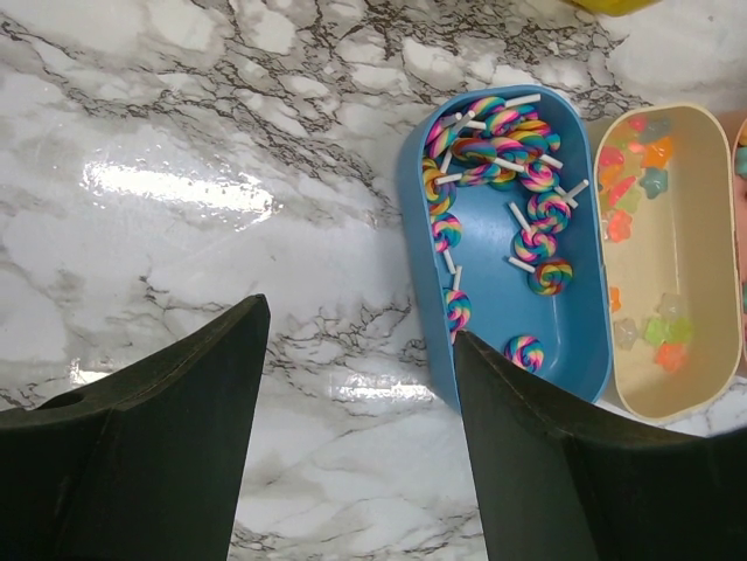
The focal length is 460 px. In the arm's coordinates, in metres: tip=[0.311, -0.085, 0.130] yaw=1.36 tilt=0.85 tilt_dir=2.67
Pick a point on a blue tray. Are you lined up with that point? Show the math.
Blue tray: at (572, 339)
Going straight down, the gripper lands at: (307, 307)
Offset right in the image: about 0.167 m
Offset up in the image: about -0.025 m
Image right, in the arm's axes = (cos(yaw), sin(yaw)) = (cos(1.36), sin(1.36)) = (0.209, 0.978)
Image up, in the arm's axes = (-sin(yaw), cos(yaw)) = (-0.978, 0.209)
Move = offset right * image right + offset up * image up = 0.167 * (0.209, 0.978) + (-0.025) * (-0.978, 0.209) = (0.059, 0.158) m
Target = tip + move = (0.311, -0.085) + (0.059, 0.158) = (0.370, 0.073) m
Distance to move = sqrt(0.059^2 + 0.158^2) = 0.169 m
Lined up (within 0.02 m)? 0.169 >= 0.02, so no
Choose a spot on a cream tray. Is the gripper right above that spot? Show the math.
Cream tray: at (689, 292)
Going straight down, the gripper lands at: (307, 307)
Offset right in the image: about 0.265 m
Offset up in the image: about 0.003 m
Image right, in the arm's axes = (cos(yaw), sin(yaw)) = (cos(1.36), sin(1.36)) = (0.209, 0.978)
Image up, in the arm's axes = (-sin(yaw), cos(yaw)) = (-0.978, 0.209)
Move = offset right * image right + offset up * image up = 0.265 * (0.209, 0.978) + 0.003 * (-0.978, 0.209) = (0.052, 0.260) m
Target = tip + move = (0.311, -0.085) + (0.052, 0.260) = (0.363, 0.175) m
Distance to move = sqrt(0.052^2 + 0.260^2) = 0.265 m
Lined up (within 0.02 m)? 0.265 >= 0.02, so no
